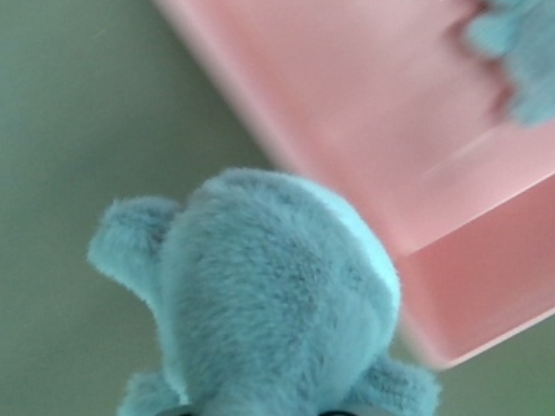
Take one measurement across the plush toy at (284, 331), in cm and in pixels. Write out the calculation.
True size ≈ 8.8 cm
Opposite edges: (127, 390), (399, 289)
Size in the image = sqrt((399 - 127)^2 + (390 - 289)^2) = 290 px
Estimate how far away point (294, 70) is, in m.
0.347
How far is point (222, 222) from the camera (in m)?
0.155
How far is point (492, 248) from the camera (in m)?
0.383
